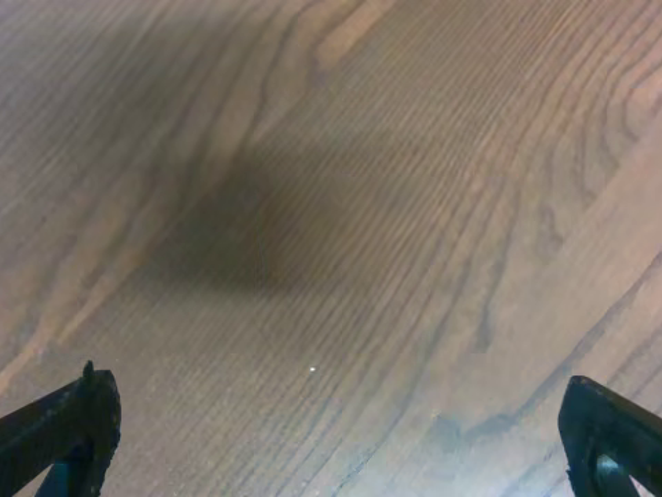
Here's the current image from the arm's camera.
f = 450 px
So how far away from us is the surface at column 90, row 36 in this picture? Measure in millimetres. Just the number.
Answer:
296
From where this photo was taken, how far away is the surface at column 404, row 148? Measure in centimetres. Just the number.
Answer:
27.6
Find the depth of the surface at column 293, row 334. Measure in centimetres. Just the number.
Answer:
24.8
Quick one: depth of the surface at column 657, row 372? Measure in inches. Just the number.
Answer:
9.6
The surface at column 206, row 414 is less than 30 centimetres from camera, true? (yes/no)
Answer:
yes
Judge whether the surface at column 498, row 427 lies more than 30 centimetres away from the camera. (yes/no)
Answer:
no
